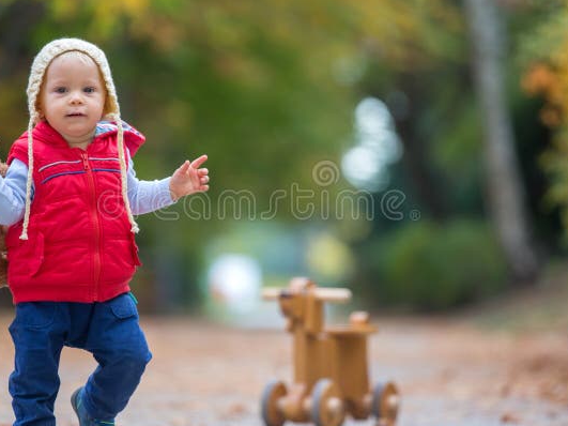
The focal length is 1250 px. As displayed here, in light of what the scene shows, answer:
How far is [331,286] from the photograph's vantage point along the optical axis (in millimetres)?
44381

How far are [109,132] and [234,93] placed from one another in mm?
20661

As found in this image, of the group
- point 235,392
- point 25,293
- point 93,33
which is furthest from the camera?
point 93,33

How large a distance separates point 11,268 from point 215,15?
14.5 metres

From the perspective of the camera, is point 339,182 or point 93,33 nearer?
point 93,33

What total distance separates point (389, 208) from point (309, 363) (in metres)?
30.2

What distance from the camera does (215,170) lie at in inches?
1034

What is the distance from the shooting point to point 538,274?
2785 cm

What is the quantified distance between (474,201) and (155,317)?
31.1ft

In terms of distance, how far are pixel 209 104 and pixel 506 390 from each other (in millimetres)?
15423

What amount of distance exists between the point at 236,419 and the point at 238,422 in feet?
0.82

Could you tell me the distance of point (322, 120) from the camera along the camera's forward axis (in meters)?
27.1

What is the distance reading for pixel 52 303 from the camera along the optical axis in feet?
17.2

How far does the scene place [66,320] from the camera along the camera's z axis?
5265 mm

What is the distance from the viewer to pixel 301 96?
26424 millimetres

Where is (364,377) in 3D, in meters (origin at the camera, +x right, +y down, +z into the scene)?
(0.54, 1.10, 8.39)

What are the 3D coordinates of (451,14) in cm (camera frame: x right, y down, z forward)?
(352, -416, 2614)

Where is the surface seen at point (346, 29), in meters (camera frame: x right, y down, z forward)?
(1.10, -3.26, 22.11)

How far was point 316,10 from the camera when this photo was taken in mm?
20939

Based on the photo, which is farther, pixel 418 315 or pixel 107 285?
pixel 418 315

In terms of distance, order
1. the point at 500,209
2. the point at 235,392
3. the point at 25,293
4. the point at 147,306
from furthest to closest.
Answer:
the point at 147,306
the point at 500,209
the point at 235,392
the point at 25,293

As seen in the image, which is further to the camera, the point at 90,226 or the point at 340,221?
the point at 340,221

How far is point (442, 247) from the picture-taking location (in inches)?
1130
